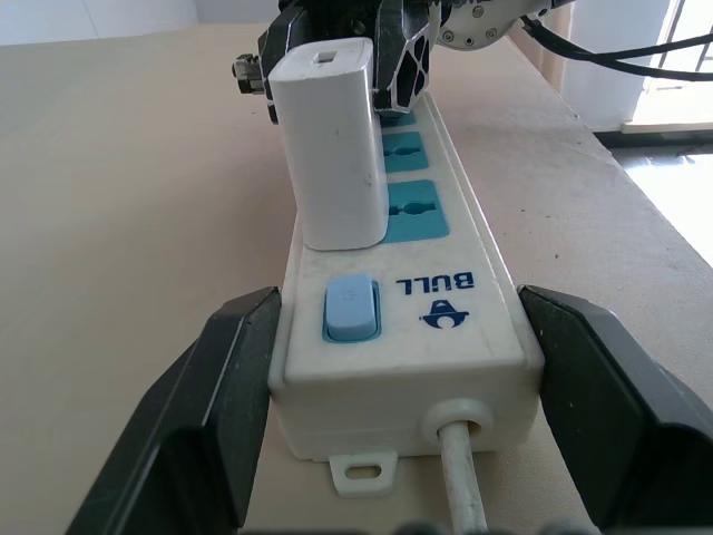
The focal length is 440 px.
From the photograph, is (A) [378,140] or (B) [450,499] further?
(A) [378,140]

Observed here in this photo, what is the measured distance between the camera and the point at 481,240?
11.6cm

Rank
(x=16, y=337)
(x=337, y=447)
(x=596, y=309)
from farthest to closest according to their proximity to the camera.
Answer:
(x=16, y=337) > (x=337, y=447) > (x=596, y=309)

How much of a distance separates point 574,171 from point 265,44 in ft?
0.48

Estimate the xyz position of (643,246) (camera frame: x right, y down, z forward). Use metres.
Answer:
(0.103, -0.008, 0.156)

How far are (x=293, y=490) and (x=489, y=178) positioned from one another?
15.6cm

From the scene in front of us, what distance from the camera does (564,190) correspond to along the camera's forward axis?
0.620 ft

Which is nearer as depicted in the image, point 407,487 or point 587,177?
point 407,487

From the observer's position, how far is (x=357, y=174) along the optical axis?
0.10m

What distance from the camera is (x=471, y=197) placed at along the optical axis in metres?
0.13

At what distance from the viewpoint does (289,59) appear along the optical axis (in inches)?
4.10

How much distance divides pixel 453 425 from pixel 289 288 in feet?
0.16

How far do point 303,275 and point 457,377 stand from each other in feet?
0.15

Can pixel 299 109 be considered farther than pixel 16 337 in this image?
No

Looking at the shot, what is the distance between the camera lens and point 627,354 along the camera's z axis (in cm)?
6.8

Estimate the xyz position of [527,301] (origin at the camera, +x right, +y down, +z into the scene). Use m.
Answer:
(0.038, 0.007, 0.097)

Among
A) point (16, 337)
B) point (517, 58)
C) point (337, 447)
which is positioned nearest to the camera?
point (337, 447)

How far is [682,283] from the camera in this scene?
0.14 metres

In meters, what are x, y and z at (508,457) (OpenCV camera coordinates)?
(0.035, 0.043, 0.099)

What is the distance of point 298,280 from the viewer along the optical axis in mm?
111

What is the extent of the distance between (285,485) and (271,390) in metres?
0.03

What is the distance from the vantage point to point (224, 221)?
0.620 feet

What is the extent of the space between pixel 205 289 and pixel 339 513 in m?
0.09
